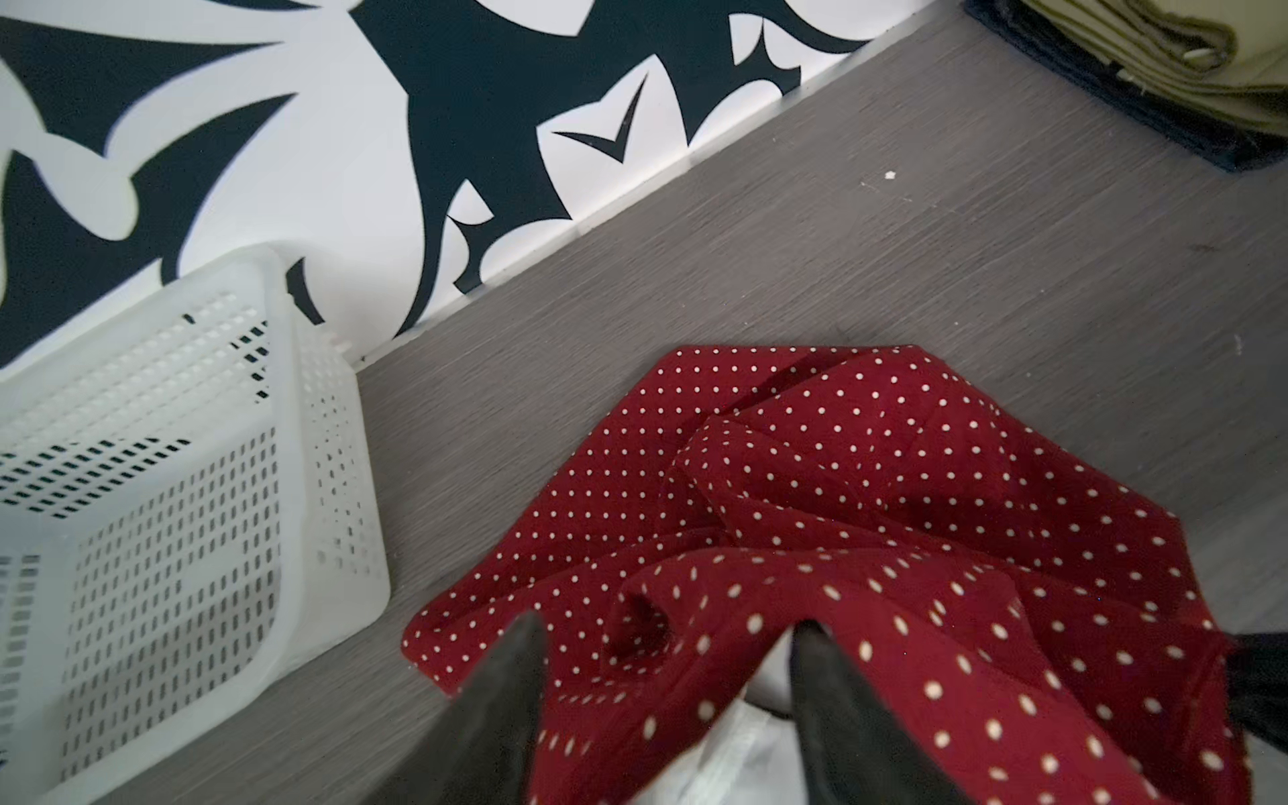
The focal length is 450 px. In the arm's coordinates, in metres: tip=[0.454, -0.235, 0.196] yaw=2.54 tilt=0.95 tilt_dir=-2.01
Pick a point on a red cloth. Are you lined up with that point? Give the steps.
Red cloth: pixel (789, 484)
Where the gripper would land if lowered vertically: (726, 635)
Error right in the image ≈ 0.041 m
Error up in the image ≈ 0.064 m
Image right, in the arm's axes = (cos(yaw), sin(yaw)) = (cos(2.54), sin(2.54)) = (-0.824, 0.566)
Image up, in the arm's axes = (-sin(yaw), cos(yaw)) = (-0.566, -0.824)
Move = error right · image right + error up · image up = 0.041 · (-0.824, 0.566) + 0.064 · (-0.566, -0.824) = (-0.070, -0.030) m
New position = tip + move = (0.454, -0.235) + (-0.070, -0.030) = (0.384, -0.265) m
Distance to move = √((-0.070)² + (-0.030)²) = 0.076 m
Lined up (within 0.02 m)? 0.076 ≥ 0.02, so no
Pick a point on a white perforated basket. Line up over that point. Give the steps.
White perforated basket: pixel (194, 549)
Where the gripper would land if lowered vertically: (726, 635)
Error right in the image ≈ -0.397 m
Error up in the image ≈ 0.057 m
Image right, in the arm's axes = (cos(yaw), sin(yaw)) = (cos(2.54), sin(2.54)) = (-0.824, 0.566)
Image up, in the arm's axes = (-sin(yaw), cos(yaw)) = (-0.566, -0.824)
Move = error right · image right + error up · image up = -0.397 · (-0.824, 0.566) + 0.057 · (-0.566, -0.824) = (0.295, -0.272) m
New position = tip + move = (0.454, -0.235) + (0.295, -0.272) = (0.749, -0.507) m
Distance to move = √(0.295² + (-0.272)²) = 0.401 m
Lined up before the move (within 0.02 m)? 0.401 ≥ 0.02, so no
